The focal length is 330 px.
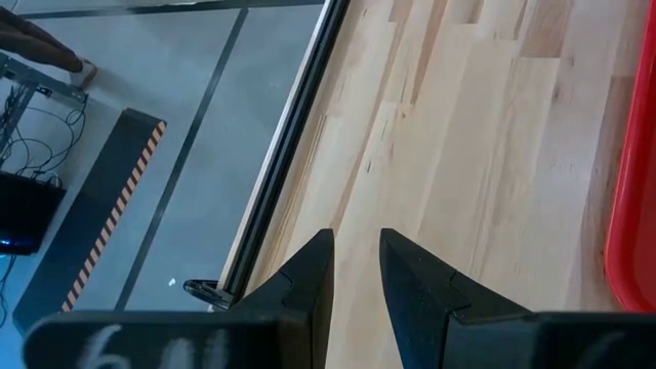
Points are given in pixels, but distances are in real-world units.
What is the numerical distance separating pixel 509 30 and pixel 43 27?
174.69 inches

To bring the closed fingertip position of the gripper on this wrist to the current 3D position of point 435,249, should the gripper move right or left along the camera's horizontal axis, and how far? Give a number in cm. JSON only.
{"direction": "right", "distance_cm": 9.7}

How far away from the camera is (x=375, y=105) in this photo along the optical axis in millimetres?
416

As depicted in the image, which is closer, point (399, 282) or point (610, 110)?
point (399, 282)

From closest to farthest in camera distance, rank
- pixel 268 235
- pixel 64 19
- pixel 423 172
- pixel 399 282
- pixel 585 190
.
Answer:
1. pixel 399 282
2. pixel 585 190
3. pixel 423 172
4. pixel 268 235
5. pixel 64 19

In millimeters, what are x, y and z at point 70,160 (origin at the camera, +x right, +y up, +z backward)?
(-1888, 196, -2385)

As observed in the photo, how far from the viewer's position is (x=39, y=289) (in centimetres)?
210.3

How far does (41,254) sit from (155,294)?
46.19 inches

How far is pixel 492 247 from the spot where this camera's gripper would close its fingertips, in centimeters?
25.6

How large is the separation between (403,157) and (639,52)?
23.9 centimetres

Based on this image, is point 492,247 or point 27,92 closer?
point 492,247

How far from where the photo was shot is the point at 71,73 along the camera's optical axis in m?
2.666

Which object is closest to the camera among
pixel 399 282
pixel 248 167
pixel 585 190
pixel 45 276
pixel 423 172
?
pixel 399 282

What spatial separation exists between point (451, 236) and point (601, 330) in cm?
31.5

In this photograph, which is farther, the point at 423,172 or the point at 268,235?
the point at 268,235

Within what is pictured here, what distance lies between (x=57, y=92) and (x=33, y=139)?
19.07 inches

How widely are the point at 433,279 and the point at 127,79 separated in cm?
284.6

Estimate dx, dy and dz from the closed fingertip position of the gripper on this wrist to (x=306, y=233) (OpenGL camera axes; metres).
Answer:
(-0.038, -0.037, -0.296)

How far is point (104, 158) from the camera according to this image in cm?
221.4

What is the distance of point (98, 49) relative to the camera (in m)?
2.678

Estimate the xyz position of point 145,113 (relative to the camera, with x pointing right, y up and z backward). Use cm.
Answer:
(-121.3, 48.6, -216.0)

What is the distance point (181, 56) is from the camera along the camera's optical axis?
2.168 metres

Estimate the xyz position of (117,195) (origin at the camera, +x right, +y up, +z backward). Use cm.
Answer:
(-132.1, -4.9, -204.5)

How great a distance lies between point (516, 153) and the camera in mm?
333

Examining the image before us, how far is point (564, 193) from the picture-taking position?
1.001 feet

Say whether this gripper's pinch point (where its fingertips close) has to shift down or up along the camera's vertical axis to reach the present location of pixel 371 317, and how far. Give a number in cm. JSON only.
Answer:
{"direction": "down", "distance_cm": 11.6}

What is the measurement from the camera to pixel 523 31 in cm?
36.6
